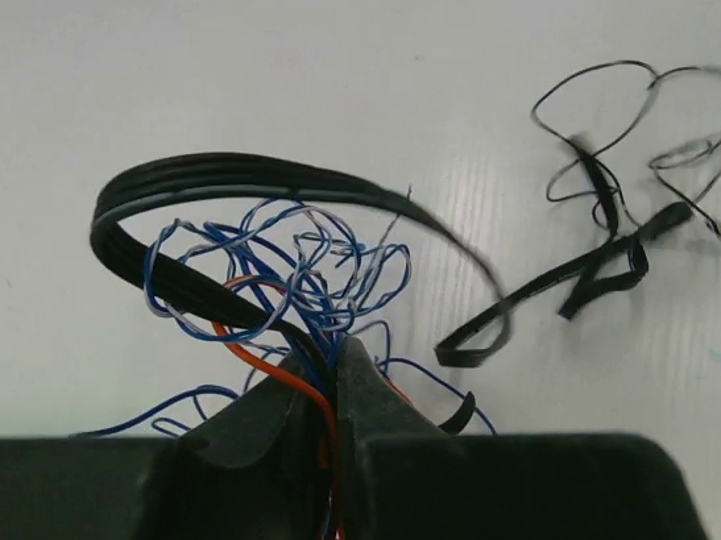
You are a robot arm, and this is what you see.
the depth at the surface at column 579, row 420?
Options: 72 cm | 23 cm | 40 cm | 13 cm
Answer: 23 cm
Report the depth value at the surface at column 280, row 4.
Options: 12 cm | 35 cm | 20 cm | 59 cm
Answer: 35 cm
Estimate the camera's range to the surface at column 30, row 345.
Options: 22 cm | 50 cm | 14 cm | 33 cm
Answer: 33 cm
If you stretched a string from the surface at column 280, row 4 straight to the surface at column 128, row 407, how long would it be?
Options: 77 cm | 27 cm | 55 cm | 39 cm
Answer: 27 cm
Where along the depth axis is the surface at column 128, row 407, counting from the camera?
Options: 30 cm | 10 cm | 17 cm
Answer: 30 cm
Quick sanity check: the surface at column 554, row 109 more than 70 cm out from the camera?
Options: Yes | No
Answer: No
